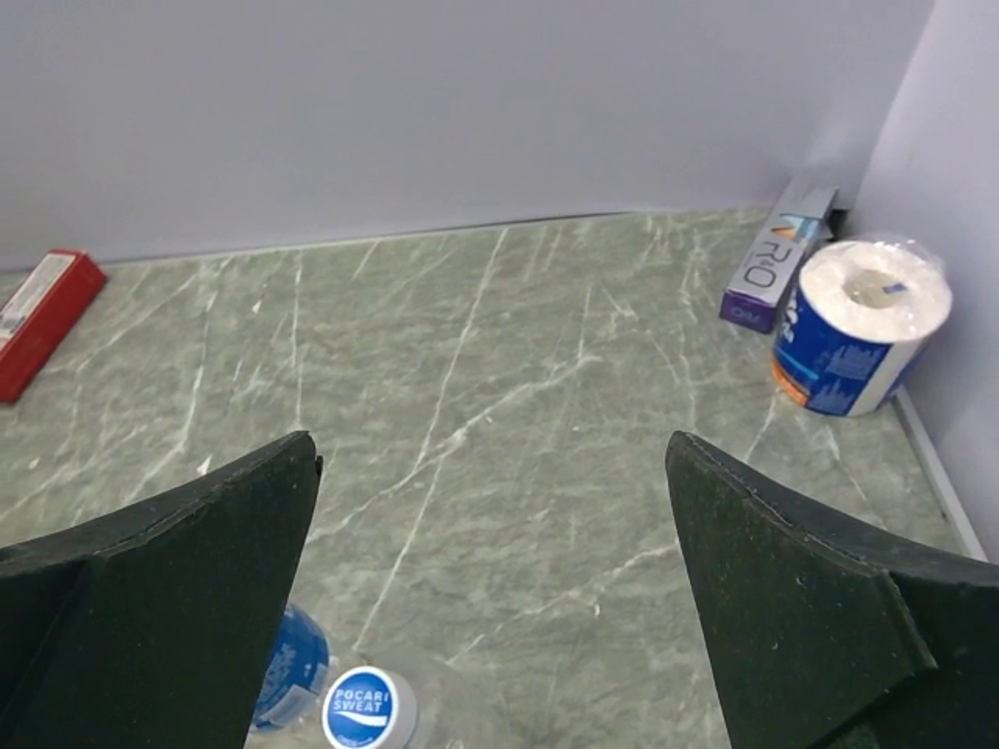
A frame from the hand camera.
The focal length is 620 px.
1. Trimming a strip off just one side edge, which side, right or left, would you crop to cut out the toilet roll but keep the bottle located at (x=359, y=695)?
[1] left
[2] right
2
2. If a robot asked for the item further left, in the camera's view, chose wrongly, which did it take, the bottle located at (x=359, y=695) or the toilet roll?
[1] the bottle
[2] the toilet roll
2
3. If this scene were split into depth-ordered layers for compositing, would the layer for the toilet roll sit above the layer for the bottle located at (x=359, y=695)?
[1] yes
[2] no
2
